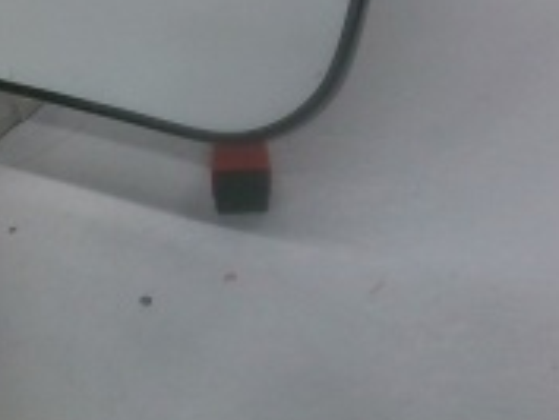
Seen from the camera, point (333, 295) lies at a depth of 0.17 metres.
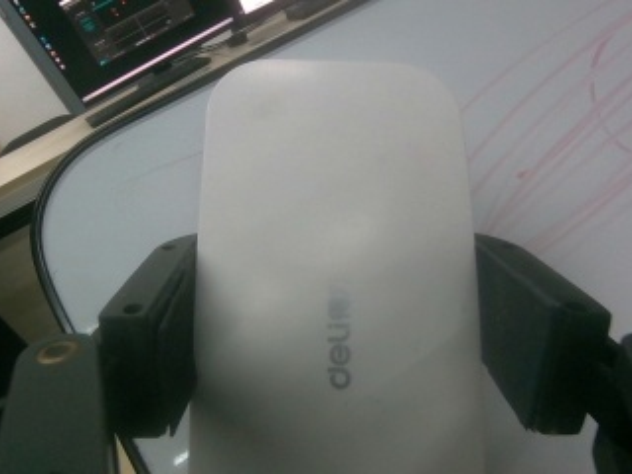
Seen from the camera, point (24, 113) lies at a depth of 3.47 metres.
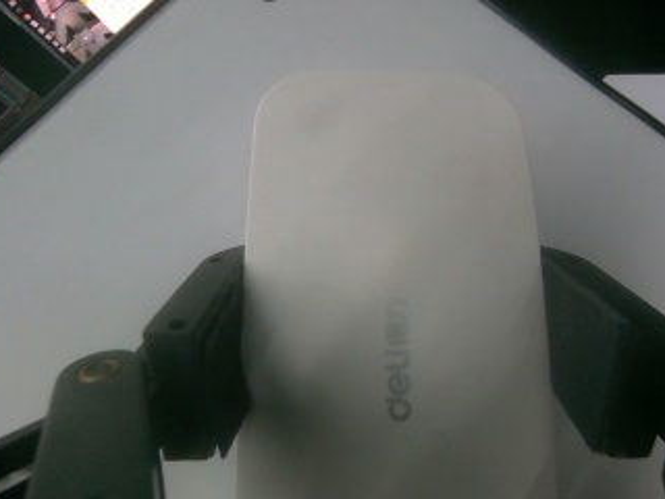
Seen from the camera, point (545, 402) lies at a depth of 0.09 metres.
